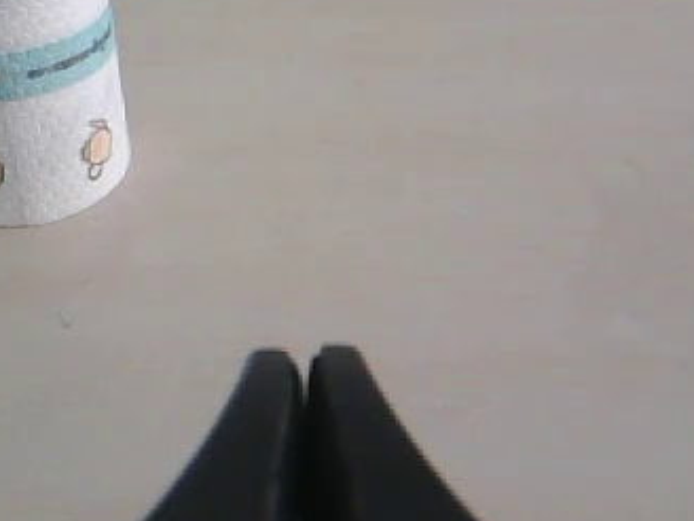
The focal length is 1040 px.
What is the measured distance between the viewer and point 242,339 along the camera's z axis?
14.92 inches

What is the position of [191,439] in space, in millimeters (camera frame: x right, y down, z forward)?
(-50, 57, 345)

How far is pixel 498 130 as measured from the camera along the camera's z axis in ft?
1.57

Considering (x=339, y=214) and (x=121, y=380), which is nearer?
(x=121, y=380)

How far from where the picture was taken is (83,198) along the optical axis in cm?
42.9

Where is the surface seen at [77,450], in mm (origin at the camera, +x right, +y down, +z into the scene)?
(-87, 60, 342)

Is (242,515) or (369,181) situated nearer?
(242,515)

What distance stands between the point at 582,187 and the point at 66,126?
21.5 centimetres

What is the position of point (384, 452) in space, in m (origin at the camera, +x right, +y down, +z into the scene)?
(0.003, 0.017, 0.095)

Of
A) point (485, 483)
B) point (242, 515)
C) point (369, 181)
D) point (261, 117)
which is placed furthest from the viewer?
point (261, 117)

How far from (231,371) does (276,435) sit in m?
0.27

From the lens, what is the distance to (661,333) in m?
0.38

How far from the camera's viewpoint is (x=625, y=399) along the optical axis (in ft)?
1.18

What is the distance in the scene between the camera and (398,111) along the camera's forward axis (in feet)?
1.61

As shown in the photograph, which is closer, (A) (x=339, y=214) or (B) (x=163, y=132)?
(A) (x=339, y=214)

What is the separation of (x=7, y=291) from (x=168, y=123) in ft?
0.41

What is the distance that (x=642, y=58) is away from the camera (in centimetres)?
52.7

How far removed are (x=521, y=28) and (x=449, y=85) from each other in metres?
0.07

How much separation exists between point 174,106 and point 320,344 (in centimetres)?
17.4

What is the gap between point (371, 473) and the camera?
0.09 metres

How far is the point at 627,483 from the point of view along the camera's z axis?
33.4 centimetres

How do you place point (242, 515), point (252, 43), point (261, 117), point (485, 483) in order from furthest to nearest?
1. point (252, 43)
2. point (261, 117)
3. point (485, 483)
4. point (242, 515)

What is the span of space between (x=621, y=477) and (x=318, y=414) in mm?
254
